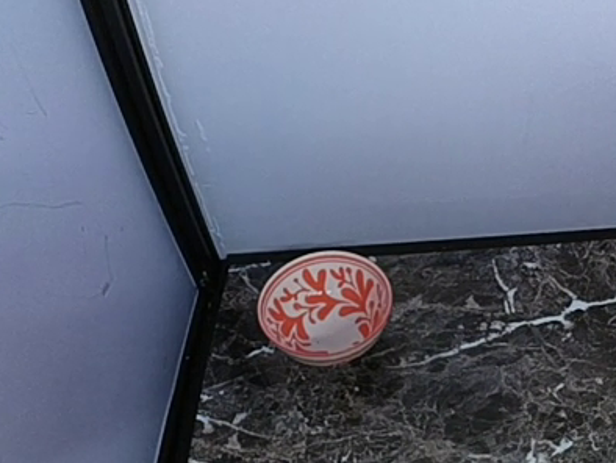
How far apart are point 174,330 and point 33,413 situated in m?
0.24

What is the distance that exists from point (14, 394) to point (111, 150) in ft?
0.77

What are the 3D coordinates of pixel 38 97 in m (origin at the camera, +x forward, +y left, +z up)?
(0.349, 0.197, 0.096)

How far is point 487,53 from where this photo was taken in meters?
0.43

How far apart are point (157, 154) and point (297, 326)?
0.699ft

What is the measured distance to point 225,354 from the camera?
49.7 cm

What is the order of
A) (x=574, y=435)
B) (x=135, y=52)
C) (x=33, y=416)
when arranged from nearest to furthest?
(x=33, y=416), (x=574, y=435), (x=135, y=52)

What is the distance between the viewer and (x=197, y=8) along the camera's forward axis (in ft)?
1.42

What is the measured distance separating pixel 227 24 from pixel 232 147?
0.13m

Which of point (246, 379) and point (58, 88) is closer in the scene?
point (58, 88)

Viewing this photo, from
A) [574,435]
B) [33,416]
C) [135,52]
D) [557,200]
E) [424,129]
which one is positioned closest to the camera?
[33,416]

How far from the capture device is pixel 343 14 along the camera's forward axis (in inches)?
16.79

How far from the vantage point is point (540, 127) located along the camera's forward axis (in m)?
0.47

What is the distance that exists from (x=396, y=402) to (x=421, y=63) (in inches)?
11.50

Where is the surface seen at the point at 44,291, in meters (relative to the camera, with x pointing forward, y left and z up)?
(0.347, 0.186, -0.041)

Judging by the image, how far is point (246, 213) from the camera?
582 mm

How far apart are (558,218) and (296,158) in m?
0.29

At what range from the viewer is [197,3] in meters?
0.43

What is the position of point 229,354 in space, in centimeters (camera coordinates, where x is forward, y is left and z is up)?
(49.6, 7.5, -11.5)

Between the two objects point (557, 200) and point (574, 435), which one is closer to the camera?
point (574, 435)

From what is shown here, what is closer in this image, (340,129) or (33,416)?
(33,416)

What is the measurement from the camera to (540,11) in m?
0.40

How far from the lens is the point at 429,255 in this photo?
54.5 centimetres
